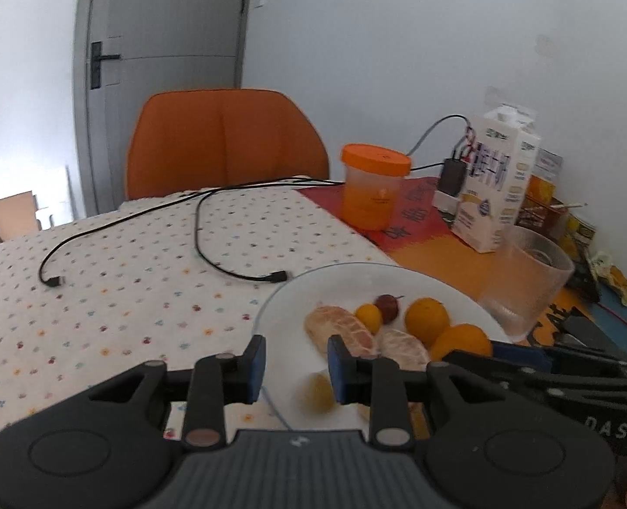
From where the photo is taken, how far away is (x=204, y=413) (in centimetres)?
6.4

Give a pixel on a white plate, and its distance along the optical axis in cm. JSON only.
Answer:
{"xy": [285, 297], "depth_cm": 25.2}

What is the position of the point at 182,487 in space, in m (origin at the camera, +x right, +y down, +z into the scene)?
(-0.021, 0.039, 0.040)

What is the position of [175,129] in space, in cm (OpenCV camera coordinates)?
(-28.5, -26.6, 60.2)

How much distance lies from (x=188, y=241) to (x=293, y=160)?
450mm

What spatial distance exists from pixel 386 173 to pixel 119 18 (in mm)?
1515

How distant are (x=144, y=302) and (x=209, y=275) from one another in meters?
0.07

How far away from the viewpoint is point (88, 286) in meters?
0.27

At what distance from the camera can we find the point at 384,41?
33.10 inches

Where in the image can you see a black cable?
[196,237]

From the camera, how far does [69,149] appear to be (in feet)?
3.86

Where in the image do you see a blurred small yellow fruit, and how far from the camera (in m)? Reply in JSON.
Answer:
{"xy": [318, 393], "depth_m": 0.204}

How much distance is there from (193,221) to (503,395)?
41.6 centimetres

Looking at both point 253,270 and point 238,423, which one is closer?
point 238,423

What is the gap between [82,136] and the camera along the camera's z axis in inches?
46.38

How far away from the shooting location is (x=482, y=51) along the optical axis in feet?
2.04

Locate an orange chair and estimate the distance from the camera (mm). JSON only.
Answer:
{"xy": [224, 141], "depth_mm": 703}

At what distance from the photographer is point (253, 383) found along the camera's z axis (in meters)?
0.10

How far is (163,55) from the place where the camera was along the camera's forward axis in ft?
4.07

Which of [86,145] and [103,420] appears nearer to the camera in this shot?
[103,420]

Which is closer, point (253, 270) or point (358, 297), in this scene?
point (358, 297)
